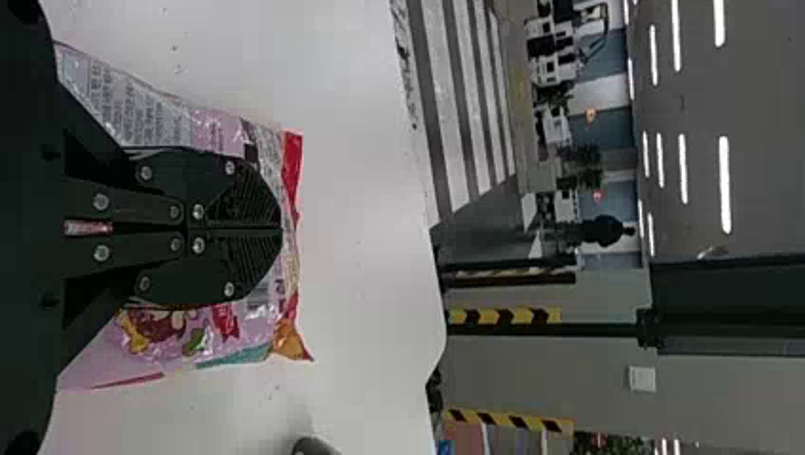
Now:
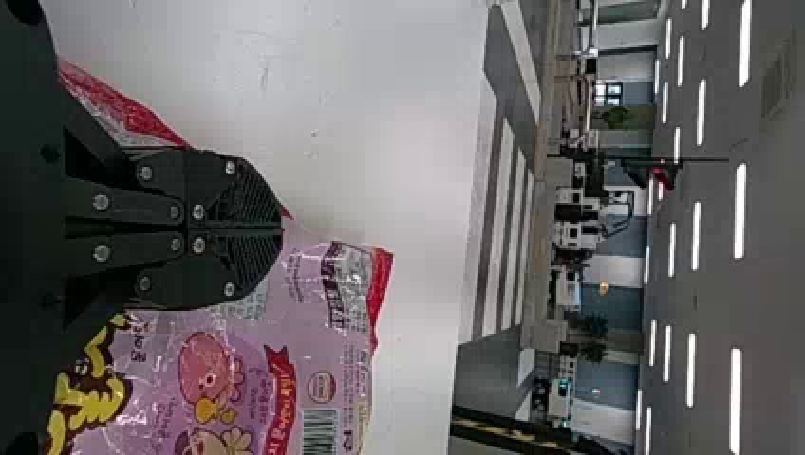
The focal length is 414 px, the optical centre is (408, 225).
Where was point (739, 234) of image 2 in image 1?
[719, 21]
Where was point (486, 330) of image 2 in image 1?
[482, 188]
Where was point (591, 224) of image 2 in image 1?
[567, 52]
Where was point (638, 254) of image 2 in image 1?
[621, 70]
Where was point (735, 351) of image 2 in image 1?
[722, 140]
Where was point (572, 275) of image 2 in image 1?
[557, 111]
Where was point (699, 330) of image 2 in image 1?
[687, 129]
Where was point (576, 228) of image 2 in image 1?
[552, 61]
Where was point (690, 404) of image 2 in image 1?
[685, 201]
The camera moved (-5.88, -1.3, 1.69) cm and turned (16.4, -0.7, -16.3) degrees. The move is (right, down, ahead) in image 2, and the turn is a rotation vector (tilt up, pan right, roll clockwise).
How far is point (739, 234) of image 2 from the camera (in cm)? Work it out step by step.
Match in image 1: (719, 21)
Lens distortion: small
Without the rotation = (719, 21) rotated by (-16.4, 0.7, 16.3) degrees = (733, 238)
Shift in x = 733 - 739 = -6 px, too small to triangulate
Depth by eye ≈ 532.1 cm
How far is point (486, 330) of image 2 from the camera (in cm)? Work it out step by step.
Match in image 1: (482, 188)
Lens distortion: small
Without the rotation = (482, 188) rotated by (-16.4, 0.7, 16.3) degrees = (479, 330)
Shift in x = 479 - 486 = -7 px, too small to triangulate
Depth by eye ≈ 416.6 cm
